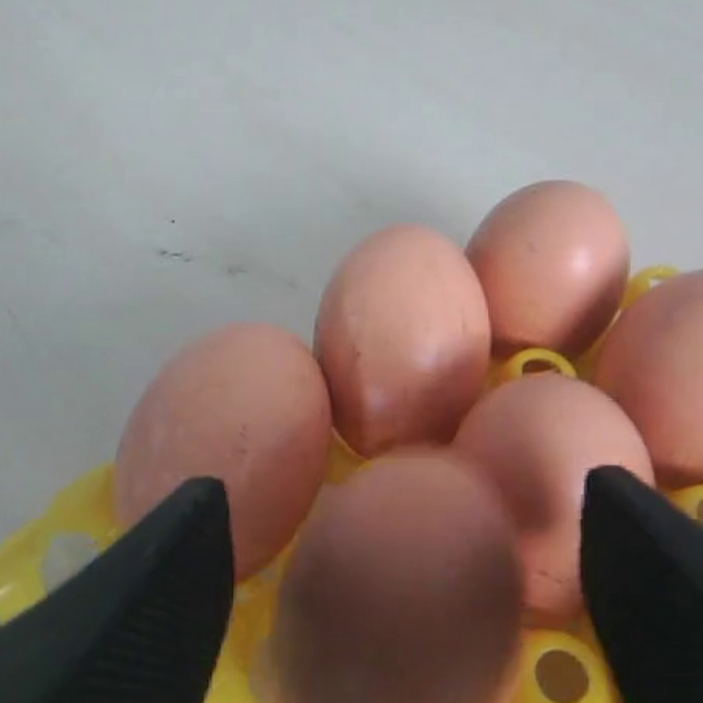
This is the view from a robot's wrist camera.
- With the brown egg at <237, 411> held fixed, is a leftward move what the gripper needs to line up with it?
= Yes.
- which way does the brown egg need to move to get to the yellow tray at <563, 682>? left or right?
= right
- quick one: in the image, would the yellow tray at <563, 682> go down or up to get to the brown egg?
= up
